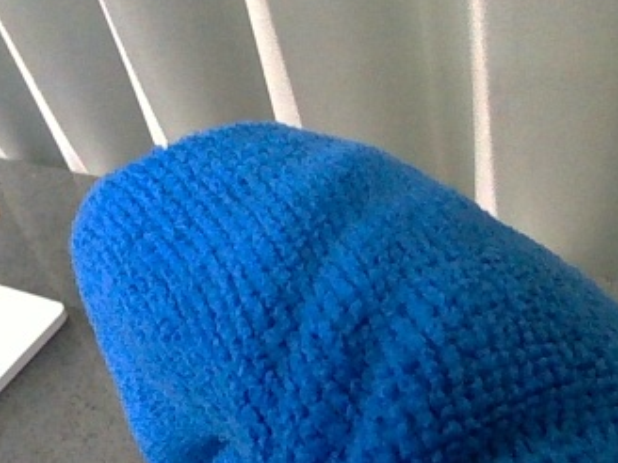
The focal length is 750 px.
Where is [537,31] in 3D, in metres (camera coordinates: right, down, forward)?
(0.131, -0.115, 0.446)

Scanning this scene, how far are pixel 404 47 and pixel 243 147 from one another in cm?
46.7

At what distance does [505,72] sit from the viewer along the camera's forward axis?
0.463 meters

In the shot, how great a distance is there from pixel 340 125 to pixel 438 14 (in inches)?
4.17

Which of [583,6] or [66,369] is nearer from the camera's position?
[583,6]

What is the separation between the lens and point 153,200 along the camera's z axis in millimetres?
89

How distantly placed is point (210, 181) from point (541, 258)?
39mm

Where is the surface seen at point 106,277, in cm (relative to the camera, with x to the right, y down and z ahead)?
(-2.4, 0.6, 8.8)

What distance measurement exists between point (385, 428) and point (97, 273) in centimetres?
4.3

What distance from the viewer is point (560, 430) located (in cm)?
6.7

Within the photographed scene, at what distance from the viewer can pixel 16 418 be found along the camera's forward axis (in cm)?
52.3

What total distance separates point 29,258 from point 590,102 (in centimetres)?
49.2

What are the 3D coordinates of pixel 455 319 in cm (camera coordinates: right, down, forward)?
(1.4, 0.8, 7.1)

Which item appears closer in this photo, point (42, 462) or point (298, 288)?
point (298, 288)

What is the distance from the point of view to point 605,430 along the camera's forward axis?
2.72 inches

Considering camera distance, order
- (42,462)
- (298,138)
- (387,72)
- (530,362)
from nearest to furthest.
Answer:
(530,362), (298,138), (42,462), (387,72)

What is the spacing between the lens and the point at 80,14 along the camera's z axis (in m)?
0.660

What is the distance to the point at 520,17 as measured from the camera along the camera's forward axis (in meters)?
0.441

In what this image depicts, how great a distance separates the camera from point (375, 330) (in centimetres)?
7.1

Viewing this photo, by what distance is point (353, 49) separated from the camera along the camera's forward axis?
0.536 m

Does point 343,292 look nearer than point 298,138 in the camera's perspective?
Yes

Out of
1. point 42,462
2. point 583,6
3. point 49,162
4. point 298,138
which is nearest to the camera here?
point 298,138
